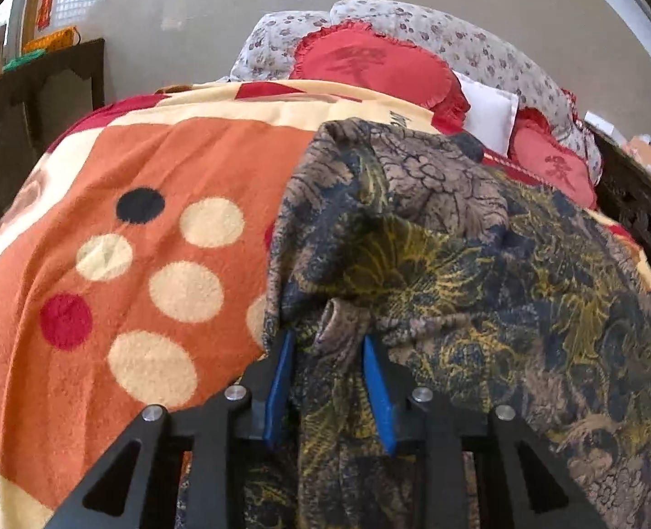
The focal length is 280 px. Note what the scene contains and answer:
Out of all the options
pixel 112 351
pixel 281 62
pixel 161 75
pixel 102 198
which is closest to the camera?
pixel 112 351

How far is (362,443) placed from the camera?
84 mm

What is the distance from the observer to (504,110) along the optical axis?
0.548 m

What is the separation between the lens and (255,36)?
57.3 centimetres

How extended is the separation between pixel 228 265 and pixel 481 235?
0.131m

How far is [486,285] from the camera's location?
0.121 metres

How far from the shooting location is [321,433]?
0.084m

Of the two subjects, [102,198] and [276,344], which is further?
[102,198]

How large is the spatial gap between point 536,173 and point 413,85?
43.2 centimetres

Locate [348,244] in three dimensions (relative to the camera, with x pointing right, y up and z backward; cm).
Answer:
(0.9, 0.8, -10.7)

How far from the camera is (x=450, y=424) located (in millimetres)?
60

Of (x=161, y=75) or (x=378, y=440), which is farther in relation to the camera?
(x=161, y=75)

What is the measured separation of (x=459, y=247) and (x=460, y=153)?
11.1 centimetres

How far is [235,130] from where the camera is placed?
0.566 feet

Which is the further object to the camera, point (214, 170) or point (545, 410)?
point (214, 170)

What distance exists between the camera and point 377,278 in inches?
4.54

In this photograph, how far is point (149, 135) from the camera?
16.6 cm

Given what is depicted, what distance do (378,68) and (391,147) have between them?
471 millimetres

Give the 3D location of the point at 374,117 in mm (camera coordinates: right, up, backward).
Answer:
(43, 131, -222)

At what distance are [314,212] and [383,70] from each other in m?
0.530

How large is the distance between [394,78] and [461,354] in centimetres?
55.4

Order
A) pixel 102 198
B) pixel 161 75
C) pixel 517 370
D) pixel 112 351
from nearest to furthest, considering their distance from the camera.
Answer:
pixel 112 351 → pixel 517 370 → pixel 102 198 → pixel 161 75

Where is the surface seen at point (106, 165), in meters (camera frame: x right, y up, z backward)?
(-0.154, 0.071, -0.142)
